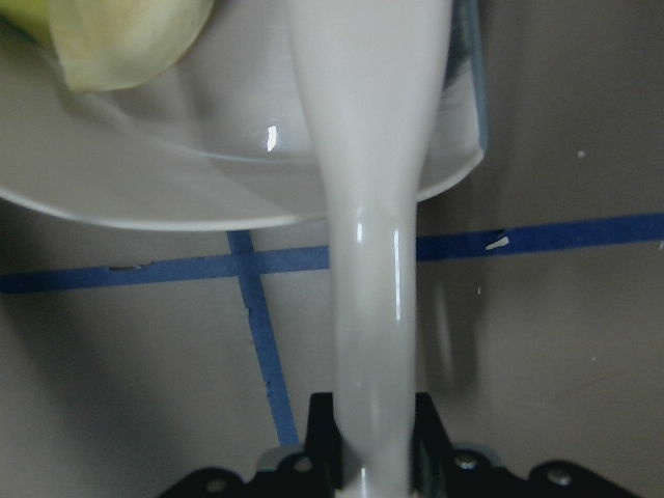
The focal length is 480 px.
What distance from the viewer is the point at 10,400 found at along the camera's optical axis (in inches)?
9.97

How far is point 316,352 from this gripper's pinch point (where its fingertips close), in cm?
5.0

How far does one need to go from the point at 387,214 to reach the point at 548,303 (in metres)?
0.090

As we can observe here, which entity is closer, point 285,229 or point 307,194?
point 307,194

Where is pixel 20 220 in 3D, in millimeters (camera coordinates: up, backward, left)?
(13, -208, 136)

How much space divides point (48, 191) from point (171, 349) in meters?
0.103

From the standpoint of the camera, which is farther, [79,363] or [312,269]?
[79,363]

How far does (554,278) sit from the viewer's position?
6.83 inches

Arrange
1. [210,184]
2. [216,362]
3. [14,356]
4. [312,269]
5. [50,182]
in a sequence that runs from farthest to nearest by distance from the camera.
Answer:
[14,356]
[216,362]
[312,269]
[210,184]
[50,182]

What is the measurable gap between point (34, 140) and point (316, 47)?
0.306 feet

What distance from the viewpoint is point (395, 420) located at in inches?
5.11

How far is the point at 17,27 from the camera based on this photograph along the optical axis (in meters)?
0.164

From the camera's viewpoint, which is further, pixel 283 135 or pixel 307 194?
pixel 283 135

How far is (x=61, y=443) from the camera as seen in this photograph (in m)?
0.258

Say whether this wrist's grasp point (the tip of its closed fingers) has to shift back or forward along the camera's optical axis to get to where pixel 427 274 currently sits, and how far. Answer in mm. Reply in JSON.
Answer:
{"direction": "forward", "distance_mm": 22}

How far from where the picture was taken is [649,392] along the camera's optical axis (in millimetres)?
183

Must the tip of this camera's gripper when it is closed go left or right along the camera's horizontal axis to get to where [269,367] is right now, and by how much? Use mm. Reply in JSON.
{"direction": "left", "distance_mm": 40}

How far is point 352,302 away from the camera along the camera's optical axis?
5.00 inches

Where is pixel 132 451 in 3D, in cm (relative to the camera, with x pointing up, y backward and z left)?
(-10.4, -25.0, 10.4)

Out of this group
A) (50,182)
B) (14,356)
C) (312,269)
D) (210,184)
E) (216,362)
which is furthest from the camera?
(14,356)

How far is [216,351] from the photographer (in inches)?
8.44

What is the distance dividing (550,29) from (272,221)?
0.334ft

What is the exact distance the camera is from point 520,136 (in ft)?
0.518

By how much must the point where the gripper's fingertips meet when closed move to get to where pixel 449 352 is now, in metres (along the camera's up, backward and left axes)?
(0.017, -0.032, -0.034)

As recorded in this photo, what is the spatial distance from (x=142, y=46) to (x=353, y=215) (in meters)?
0.099

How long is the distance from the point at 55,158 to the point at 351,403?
0.116 metres

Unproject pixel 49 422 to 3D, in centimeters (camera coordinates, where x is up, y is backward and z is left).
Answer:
(-9.1, -25.4, 15.0)
